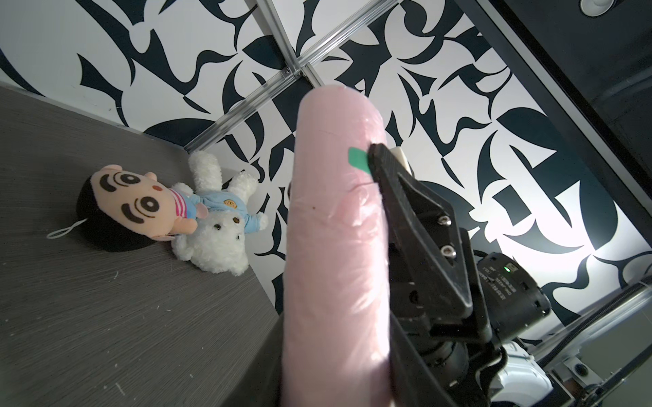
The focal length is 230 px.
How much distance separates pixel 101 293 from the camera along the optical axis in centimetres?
29.9

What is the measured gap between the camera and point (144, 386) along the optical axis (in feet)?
0.928

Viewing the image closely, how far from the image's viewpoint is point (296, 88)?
29.37 inches

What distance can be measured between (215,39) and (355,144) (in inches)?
24.02

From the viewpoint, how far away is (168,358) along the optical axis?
32.7 cm

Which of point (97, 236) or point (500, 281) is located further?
point (97, 236)

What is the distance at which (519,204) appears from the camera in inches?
24.37

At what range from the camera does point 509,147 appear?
62.7cm

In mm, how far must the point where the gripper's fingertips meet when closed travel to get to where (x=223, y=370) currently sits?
428

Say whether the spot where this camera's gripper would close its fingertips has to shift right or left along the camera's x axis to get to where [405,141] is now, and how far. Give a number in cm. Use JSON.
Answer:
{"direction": "right", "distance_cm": 21.7}

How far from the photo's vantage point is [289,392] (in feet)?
0.211

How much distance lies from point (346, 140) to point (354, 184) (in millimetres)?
19

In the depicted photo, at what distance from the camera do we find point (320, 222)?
0.248ft

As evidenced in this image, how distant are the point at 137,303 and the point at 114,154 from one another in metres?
0.288

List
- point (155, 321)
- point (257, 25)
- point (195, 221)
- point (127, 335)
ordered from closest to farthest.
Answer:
1. point (127, 335)
2. point (155, 321)
3. point (195, 221)
4. point (257, 25)

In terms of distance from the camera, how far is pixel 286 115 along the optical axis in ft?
2.443

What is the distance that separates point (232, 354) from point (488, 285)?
455 mm

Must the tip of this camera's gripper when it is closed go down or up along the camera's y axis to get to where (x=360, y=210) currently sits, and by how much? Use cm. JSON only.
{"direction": "up", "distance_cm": 4.6}

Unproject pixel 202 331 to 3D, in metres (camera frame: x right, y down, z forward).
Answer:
(-0.229, 0.226, 0.403)

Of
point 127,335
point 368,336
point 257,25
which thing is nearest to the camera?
point 368,336

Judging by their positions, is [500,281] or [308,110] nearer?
[308,110]

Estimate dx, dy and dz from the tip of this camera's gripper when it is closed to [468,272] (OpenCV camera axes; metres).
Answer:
(0.076, -0.010, 0.033)

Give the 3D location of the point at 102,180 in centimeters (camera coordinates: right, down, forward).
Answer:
(-31.6, -1.9, 31.2)

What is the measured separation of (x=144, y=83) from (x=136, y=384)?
1.759 ft

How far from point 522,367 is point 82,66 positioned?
82.6cm

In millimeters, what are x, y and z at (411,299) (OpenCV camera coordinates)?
(41, 51, 119)

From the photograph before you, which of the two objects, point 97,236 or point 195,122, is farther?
point 195,122
